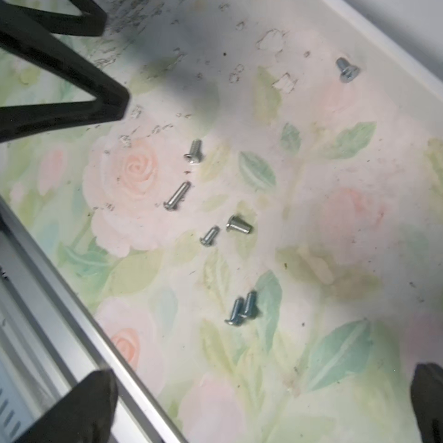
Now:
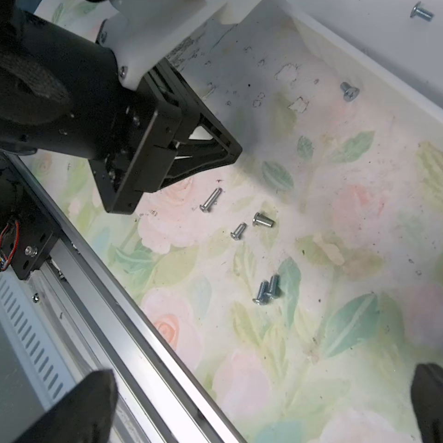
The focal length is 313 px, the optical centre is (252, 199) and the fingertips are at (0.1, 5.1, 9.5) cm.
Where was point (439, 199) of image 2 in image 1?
out of view
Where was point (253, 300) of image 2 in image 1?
[226, 321]
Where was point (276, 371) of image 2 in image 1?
[251, 403]
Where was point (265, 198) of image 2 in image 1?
[242, 197]
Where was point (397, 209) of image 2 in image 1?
[399, 220]
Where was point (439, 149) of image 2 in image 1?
out of view
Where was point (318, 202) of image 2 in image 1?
[305, 207]
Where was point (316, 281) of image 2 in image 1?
[300, 301]
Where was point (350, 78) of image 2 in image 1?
[349, 53]
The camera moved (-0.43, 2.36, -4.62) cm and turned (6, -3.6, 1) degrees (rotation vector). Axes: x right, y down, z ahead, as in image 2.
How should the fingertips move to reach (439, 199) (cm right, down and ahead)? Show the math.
Match in image 1: out of view, so can't triangulate
Depth ≈ 21.9 cm
Right of the camera = (x − centre x) × depth ÷ focal length = (439 − 252) × 21.9 ÷ 313 = 13.1 cm
Down from the camera = (y − centre y) × depth ÷ focal length = (199 − 199) × 21.9 ÷ 313 = 0.0 cm
From the fingertips = (right, down, depth) − fingertips = (13.1, 0.0, 21.9) − (0.1, 5.1, 9.5) = (13.0, -5.1, 12.4) cm
If I closed now, would that point be between the fingertips? no
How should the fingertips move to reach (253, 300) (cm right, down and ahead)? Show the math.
Match in image 1: (226, 321)
Lens distortion: small
With the camera's turn undone = (226, 321) rotated by (-6, 3.6, -1) degrees = (247, 360)
Disparity in y = 360 − 300 = 60 px
Pixels from centre = 360 − 199 = 161 px
Depth = (focal length × move down − pixels from centre × move ahead) ÷ disparity = (313 × 2.36 − 161 × (-4.62)) ÷ 60 = (738.68 − (-743.82)) ÷ 60 = 1482.5 ÷ 60 = 24.7 cm
Right of the camera ≈ 0.1 cm
Down from the camera ≈ 7.5 cm
From the fingertips = (right, down, depth) − fingertips = (0.1, 7.5, 24.7) − (0.1, 5.1, 9.5) = (0.0, 2.4, 15.2) cm
If I closed now, would that point be between the fingertips? no
